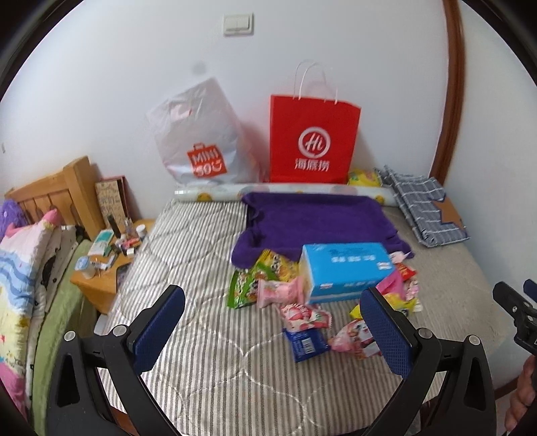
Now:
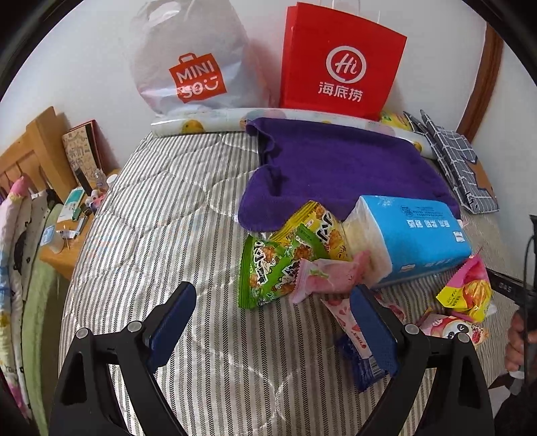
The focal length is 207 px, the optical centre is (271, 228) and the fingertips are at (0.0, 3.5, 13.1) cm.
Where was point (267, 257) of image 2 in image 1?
[243, 279]
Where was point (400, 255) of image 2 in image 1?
[320, 278]
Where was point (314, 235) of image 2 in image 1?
[269, 268]
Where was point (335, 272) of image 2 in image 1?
[280, 288]
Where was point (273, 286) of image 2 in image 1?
[245, 294]
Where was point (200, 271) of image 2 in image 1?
[207, 289]
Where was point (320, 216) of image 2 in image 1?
[272, 257]
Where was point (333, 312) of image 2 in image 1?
[280, 312]
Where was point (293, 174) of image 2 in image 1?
[270, 234]
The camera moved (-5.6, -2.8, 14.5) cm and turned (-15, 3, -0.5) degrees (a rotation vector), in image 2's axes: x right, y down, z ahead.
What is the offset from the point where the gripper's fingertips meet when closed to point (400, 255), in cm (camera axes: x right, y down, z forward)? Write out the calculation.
Match in image 1: (320, 278)
Lens distortion: too large to triangulate
Depth by eye ≈ 15.1 cm
Right of the camera ≈ 11.0 cm
Down from the camera ≈ 2.3 cm
From the fingertips = (right, down, depth) - fingertips = (11.0, 2.3, 15.1) - (0.0, 3.5, 13.1) = (11.0, -1.2, 2.0) cm
Between the fingers? no
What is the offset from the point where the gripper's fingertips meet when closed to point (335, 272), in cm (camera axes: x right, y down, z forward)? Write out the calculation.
Match in image 1: (280, 288)
Lens distortion: small
Corrected for the turn = (280, 288) rotated by (15, -3, 0.5) degrees = (269, 232)
Disparity in x = 269 - 335 = -66 px
Pixels from centre = 269 - 271 = -2 px
Depth = (focal length * move right - pixels from centre * move ahead) / disparity = (207 * (-5.6) - (-2) * 14.5) / (-66) = (-1159.2 - (-29)) / (-66) = -1130.2 / (-66) = 17.1 cm
Right of the camera ≈ 5.6 cm
Down from the camera ≈ 3.9 cm
From the fingertips = (right, down, depth) - fingertips = (5.6, 3.9, 17.1) - (0.0, 3.5, 13.1) = (5.6, 0.4, 4.0) cm
Between the fingers? no
